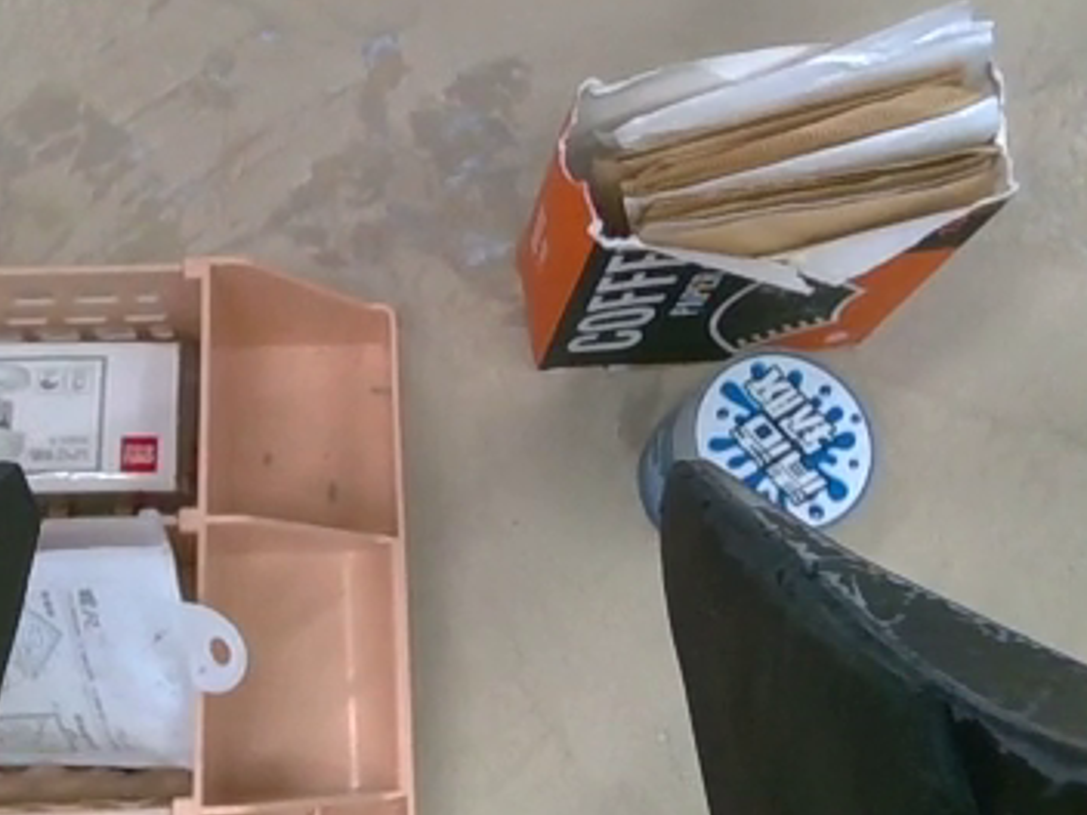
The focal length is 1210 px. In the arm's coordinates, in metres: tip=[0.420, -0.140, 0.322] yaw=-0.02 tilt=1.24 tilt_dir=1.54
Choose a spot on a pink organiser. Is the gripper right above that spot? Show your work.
Pink organiser: at (294, 433)
Going straight down, the gripper lands at: (344, 688)
Offset right in the image ≈ -0.020 m
Offset up in the image ≈ 0.094 m
Image right, in the arm's axes = (cos(yaw), sin(yaw)) = (cos(-0.02), sin(-0.02)) = (1.000, -0.020)
Image up, in the arm's axes = (-sin(yaw), cos(yaw)) = (0.020, 1.000)
Move = offset right · image right + offset up · image up = -0.020 · (1.000, -0.020) + 0.094 · (0.020, 1.000) = (-0.018, 0.094) m
New position = tip + move = (0.420, -0.140) + (-0.018, 0.094) = (0.402, -0.046) m
Distance to move = √((-0.018)² + 0.094²) = 0.096 m
Lined up (within 0.02 m)? 0.096 ≥ 0.02, so no
